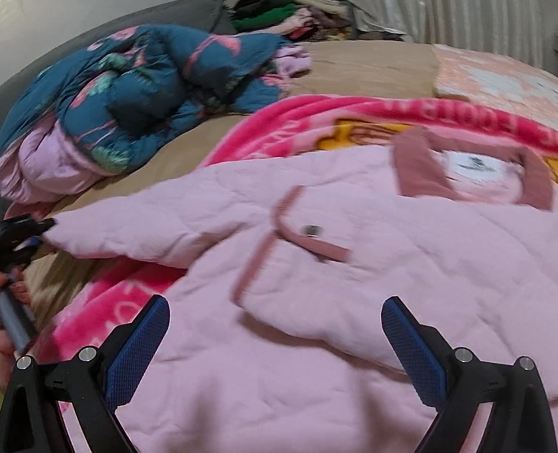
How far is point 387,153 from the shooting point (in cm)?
31.1

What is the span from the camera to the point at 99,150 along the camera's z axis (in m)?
0.533

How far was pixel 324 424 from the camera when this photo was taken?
136 millimetres

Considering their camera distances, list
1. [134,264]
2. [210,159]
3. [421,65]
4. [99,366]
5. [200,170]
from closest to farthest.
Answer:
[99,366], [134,264], [200,170], [210,159], [421,65]

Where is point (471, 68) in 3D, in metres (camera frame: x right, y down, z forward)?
(0.714, -0.583, 0.640)

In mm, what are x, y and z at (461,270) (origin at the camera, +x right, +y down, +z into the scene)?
(133, 32, 157)

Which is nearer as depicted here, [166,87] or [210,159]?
[210,159]

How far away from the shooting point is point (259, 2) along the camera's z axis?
4.587ft

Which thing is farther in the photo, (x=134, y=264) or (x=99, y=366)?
(x=134, y=264)

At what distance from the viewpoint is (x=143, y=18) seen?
3.492 ft

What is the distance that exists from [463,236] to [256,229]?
0.652 feet

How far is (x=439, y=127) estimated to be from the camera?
1.247 ft

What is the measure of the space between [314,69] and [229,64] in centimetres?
40.6

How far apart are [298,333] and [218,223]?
0.507ft

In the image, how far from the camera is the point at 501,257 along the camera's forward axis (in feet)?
0.490

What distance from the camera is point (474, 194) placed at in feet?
0.789

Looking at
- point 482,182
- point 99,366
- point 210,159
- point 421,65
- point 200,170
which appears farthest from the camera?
point 421,65

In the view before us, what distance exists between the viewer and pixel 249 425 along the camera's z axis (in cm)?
14.4

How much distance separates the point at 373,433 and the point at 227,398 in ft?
0.351

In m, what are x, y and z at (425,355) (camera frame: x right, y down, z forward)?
(0.048, 0.042, 0.069)

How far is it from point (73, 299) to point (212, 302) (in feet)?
0.956

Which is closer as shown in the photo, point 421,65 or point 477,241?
point 477,241

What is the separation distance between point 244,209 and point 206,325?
0.450 ft
